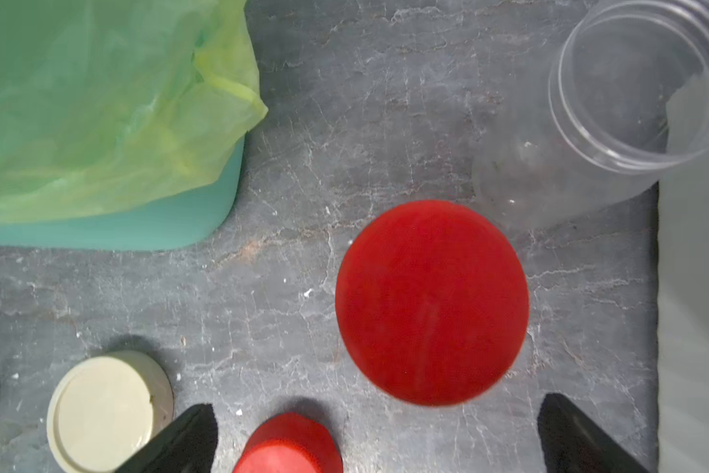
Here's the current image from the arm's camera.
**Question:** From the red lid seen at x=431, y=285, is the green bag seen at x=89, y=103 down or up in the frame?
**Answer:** Up.

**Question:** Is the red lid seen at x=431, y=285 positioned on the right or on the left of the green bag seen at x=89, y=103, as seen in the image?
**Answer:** Right.

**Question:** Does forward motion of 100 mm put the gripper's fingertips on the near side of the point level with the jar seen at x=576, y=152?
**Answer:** Nope.

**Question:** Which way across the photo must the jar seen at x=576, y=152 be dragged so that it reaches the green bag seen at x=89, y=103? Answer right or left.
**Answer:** Left.

